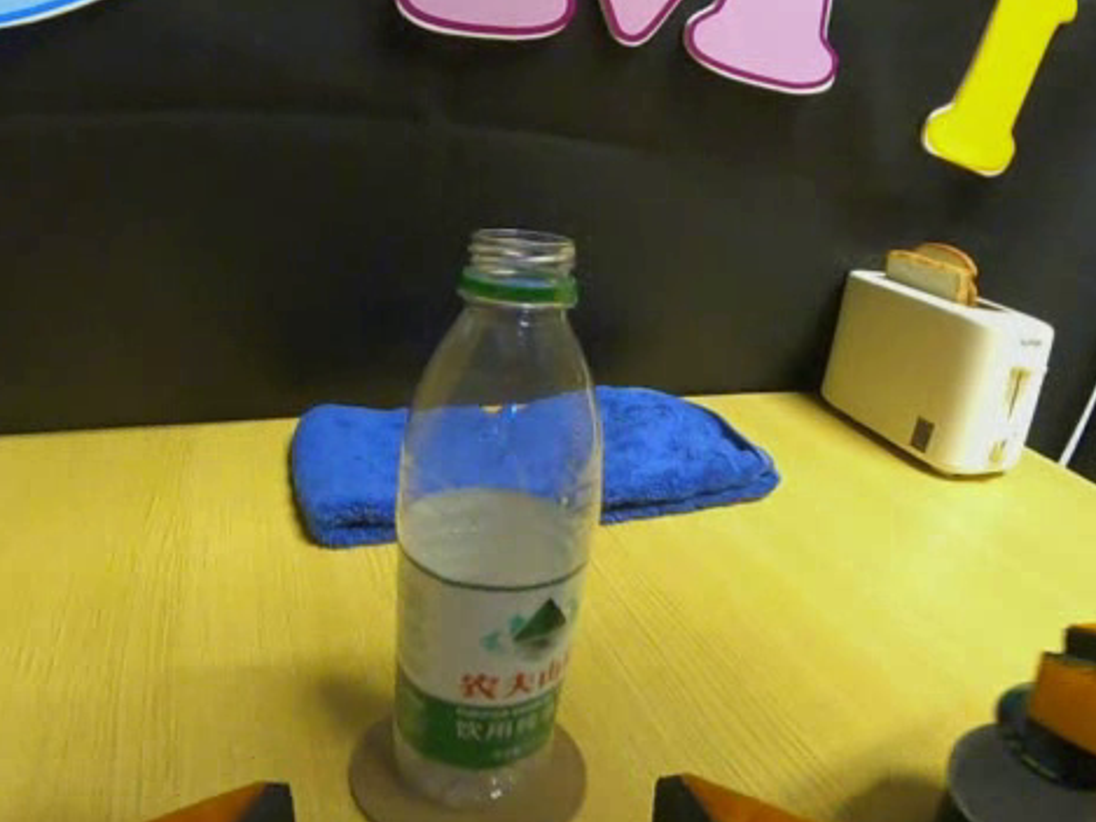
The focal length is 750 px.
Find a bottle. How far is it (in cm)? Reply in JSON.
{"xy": [505, 433], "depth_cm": 20.3}
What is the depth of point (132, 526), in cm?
42.3
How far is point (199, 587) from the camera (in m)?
0.380
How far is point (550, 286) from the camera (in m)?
0.193
